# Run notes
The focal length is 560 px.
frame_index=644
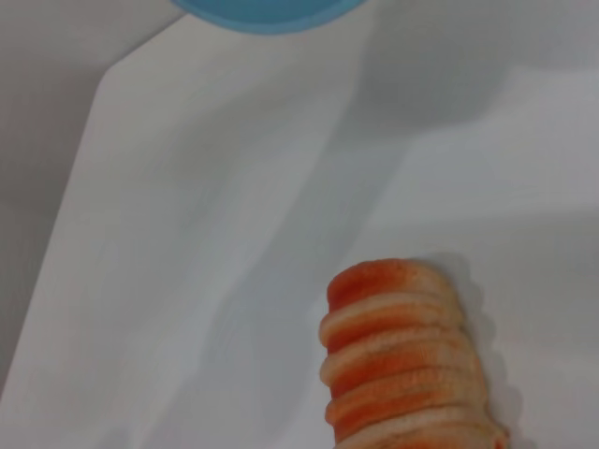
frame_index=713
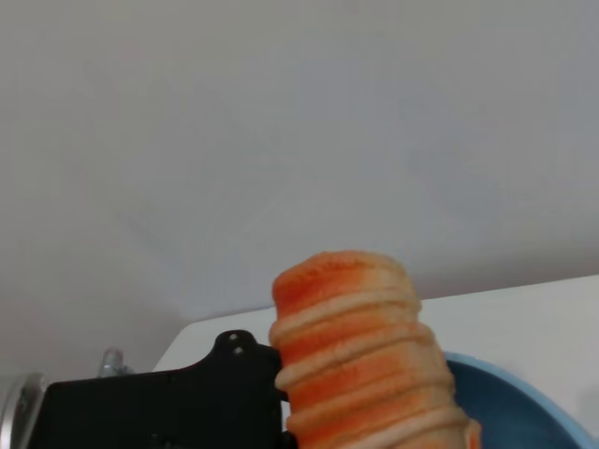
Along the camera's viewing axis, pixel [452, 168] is 443 millimetres out.
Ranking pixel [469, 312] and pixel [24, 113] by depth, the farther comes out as pixel [24, 113].
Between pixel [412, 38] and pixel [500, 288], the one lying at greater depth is pixel [500, 288].
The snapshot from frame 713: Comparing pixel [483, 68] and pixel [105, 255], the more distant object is pixel [105, 255].
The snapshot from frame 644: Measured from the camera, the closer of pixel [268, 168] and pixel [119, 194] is pixel [268, 168].
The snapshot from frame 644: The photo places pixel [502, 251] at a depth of 257 millimetres.
